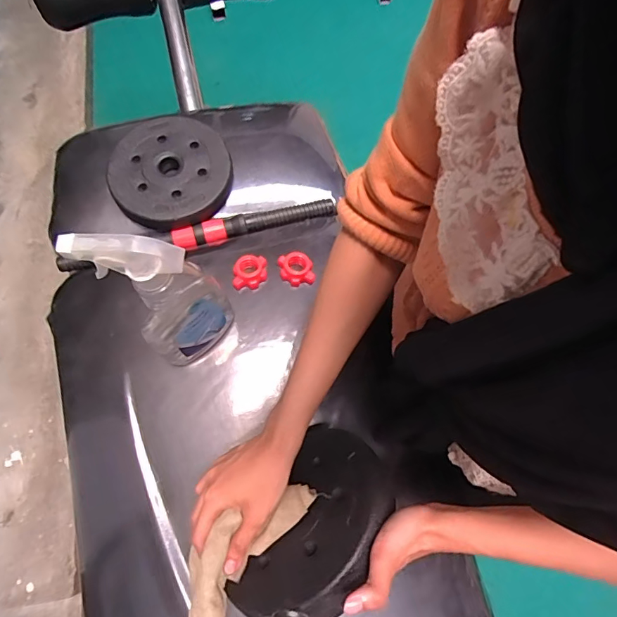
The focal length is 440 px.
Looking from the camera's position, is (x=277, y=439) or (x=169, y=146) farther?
(x=169, y=146)

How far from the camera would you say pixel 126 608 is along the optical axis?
0.46m

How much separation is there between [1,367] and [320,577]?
108.4cm

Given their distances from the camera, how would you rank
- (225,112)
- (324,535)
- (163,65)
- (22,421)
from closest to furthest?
(324,535)
(225,112)
(22,421)
(163,65)

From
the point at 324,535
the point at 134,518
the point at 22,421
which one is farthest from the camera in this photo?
the point at 22,421

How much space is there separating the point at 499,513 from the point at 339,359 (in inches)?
6.57

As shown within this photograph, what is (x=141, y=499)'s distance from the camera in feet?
1.64

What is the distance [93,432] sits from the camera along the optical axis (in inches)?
20.16

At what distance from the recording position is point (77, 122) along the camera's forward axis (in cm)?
137.1

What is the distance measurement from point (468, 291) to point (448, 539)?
0.23m

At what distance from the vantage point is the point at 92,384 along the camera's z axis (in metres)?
0.52

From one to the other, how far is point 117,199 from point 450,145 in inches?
20.38

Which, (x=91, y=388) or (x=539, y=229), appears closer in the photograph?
(x=539, y=229)

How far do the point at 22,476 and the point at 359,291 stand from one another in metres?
1.06

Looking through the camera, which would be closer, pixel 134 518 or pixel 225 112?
pixel 134 518

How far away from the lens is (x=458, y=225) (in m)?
0.20

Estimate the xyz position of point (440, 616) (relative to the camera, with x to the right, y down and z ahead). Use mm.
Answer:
(142, 334, 478)

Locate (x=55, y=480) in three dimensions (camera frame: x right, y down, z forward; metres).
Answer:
(-0.607, 0.413, 1.014)

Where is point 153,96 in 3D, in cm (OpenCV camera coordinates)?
(-48.9, -66.4, 134.9)

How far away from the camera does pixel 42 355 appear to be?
109.1cm

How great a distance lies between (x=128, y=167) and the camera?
60.6 cm

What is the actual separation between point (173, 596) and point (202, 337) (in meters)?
0.28

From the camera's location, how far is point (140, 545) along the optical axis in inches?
19.15
